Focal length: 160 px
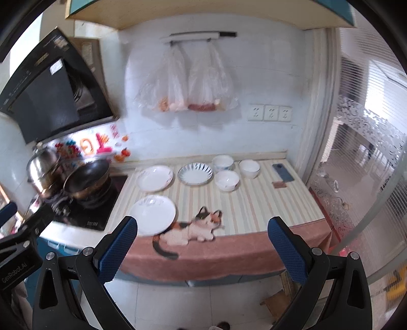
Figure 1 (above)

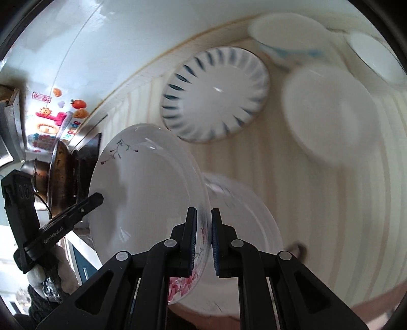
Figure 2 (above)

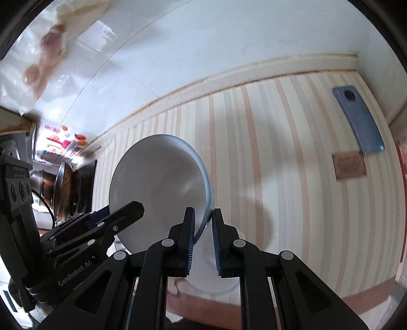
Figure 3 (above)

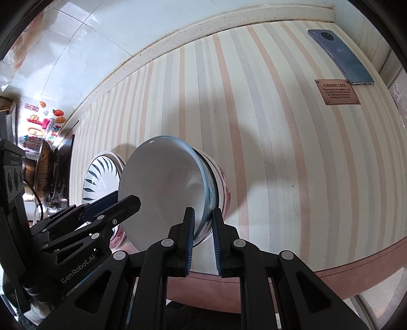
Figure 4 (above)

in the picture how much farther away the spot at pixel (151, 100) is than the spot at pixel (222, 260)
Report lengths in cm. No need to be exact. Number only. 23
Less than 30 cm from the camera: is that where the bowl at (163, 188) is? Yes
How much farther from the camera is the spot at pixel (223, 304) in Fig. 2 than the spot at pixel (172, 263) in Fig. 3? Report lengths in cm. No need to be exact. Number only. 11
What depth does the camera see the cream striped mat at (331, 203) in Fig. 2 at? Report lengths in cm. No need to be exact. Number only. 14
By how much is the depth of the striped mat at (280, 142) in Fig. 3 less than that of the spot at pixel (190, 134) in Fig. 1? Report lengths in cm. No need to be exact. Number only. 56
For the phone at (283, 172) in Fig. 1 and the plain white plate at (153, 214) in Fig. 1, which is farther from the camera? phone
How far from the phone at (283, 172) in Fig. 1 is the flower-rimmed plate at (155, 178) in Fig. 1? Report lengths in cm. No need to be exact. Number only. 72
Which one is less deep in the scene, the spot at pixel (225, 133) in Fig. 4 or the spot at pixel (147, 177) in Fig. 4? spot at pixel (147, 177) in Fig. 4
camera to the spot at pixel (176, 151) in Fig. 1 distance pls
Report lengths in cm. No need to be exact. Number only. 88
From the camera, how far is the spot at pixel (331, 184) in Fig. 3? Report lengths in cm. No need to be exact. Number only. 20
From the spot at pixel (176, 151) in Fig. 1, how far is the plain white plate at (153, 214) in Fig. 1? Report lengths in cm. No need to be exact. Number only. 39
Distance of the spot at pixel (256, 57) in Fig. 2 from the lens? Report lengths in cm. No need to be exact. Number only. 19
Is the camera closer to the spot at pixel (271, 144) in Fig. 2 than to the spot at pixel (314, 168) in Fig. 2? No
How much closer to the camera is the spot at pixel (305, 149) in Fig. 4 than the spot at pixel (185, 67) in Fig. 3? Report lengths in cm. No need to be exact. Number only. 12
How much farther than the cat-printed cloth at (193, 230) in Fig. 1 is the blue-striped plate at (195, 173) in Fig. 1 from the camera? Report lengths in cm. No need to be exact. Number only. 28
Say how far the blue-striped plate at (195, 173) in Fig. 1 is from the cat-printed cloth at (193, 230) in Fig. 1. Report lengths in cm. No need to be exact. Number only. 35
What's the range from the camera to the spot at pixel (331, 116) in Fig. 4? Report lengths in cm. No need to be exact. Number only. 15
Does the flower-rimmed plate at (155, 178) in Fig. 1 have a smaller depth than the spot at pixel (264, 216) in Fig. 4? No
